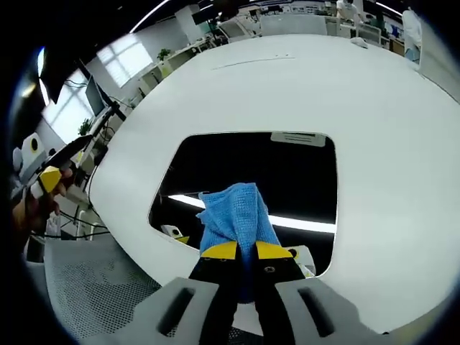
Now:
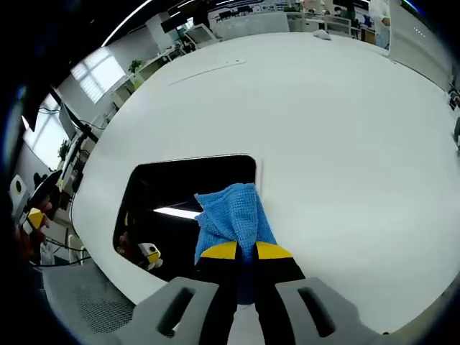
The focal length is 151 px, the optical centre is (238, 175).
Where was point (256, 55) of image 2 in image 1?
[303, 53]
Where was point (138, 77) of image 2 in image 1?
[166, 65]
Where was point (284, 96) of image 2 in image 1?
[341, 93]
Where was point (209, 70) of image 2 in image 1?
[258, 59]
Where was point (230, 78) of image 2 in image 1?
[284, 69]
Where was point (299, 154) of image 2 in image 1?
[362, 142]
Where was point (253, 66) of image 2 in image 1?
[304, 62]
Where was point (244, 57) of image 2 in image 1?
[291, 52]
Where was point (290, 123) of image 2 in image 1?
[351, 115]
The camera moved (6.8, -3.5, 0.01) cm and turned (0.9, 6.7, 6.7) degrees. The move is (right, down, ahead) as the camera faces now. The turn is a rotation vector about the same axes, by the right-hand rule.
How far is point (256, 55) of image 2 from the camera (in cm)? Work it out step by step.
Match in image 1: (303, 53)
Lens distortion: too large to triangulate
Estimated depth ≈ 37.1 cm
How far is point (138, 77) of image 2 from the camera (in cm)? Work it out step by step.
Match in image 1: (166, 65)
Lens distortion: too large to triangulate
Estimated depth ≈ 258.6 cm
